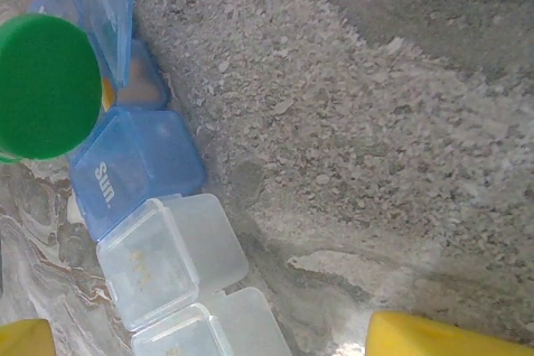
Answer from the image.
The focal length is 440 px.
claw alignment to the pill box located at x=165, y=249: 1.1 cm to the left, 0.5 cm up
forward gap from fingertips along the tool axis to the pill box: 2.4 cm
